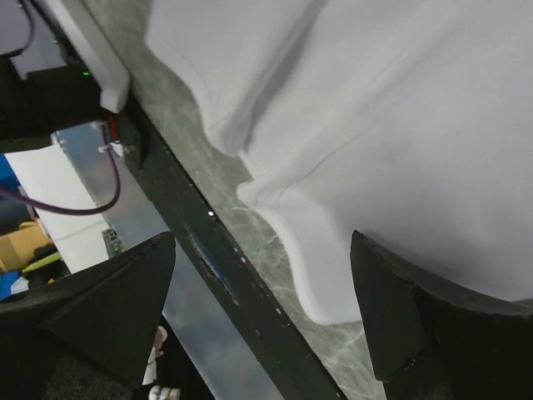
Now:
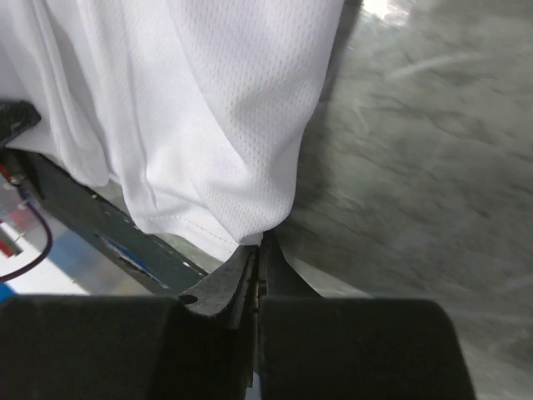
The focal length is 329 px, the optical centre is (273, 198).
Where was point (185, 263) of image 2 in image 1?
[277, 309]
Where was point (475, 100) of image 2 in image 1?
out of view
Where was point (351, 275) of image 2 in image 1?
out of view
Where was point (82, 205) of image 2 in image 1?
[188, 205]
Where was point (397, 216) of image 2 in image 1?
out of view
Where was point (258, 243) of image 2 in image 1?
on the gripper
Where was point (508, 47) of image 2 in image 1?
out of view
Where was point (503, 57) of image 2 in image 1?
out of view
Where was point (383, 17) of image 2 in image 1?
out of view
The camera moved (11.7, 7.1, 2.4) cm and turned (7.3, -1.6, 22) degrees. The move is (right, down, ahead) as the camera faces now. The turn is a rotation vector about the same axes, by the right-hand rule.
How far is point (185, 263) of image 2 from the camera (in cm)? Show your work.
Same point in image 1: (277, 309)
Lens distortion: small
Without the rotation = (277, 309) rotated by (-7.3, 1.6, -22) degrees = (338, 345)
Shift in x = 338 - 185 = 153 px
Pixels from centre = 338 - 273 = 65 px
Depth = (focal length * move right - pixels from centre * move ahead) / shift = (329 * 11.7 - 65 * 2.4) / 153 = (3849.3 - 156) / 153 = 3693.3 / 153 = 24.1 cm
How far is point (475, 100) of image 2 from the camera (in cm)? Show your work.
Same point in image 1: out of view, so can't triangulate
Depth ≈ 6.9 cm
